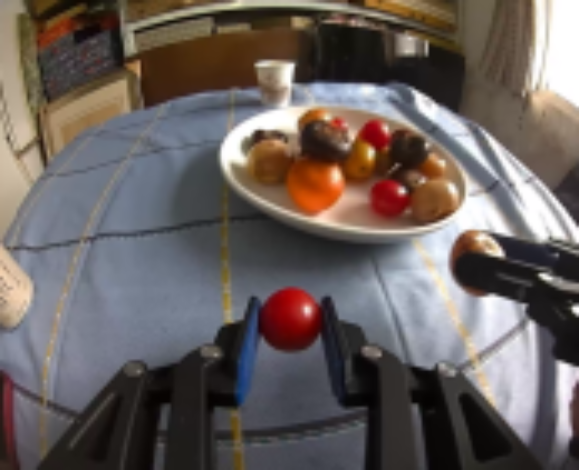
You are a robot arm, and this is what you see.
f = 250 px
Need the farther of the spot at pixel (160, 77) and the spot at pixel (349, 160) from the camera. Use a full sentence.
Out of the spot at pixel (160, 77) and the spot at pixel (349, 160), the one further from the camera is the spot at pixel (160, 77).
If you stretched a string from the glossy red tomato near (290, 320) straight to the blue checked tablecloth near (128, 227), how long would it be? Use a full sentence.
The glossy red tomato near (290, 320) and the blue checked tablecloth near (128, 227) sit about 19.2 cm from each other.
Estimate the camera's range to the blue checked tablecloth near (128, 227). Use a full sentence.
Relative to the camera, the blue checked tablecloth near (128, 227) sits at a depth of 20.7 cm.
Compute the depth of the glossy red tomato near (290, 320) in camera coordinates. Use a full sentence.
From where the picture was taken, the glossy red tomato near (290, 320) is about 10.3 cm away.
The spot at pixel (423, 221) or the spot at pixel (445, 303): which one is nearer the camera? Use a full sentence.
Comparing the spot at pixel (423, 221) with the spot at pixel (445, 303), the nearer to the camera is the spot at pixel (445, 303).
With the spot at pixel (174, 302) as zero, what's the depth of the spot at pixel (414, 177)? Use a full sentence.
How much farther the spot at pixel (414, 177) is than the spot at pixel (174, 302) from the camera: 5.4 cm.
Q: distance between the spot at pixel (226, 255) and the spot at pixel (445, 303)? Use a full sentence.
The straight-line distance between the spot at pixel (226, 255) and the spot at pixel (445, 303) is 17.1 cm.
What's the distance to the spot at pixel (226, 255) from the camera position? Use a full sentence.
The distance from the camera to the spot at pixel (226, 255) is 18.7 cm.
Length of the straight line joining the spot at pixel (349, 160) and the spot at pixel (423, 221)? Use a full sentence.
Going straight from the spot at pixel (349, 160) to the spot at pixel (423, 221) covers 8.8 cm.
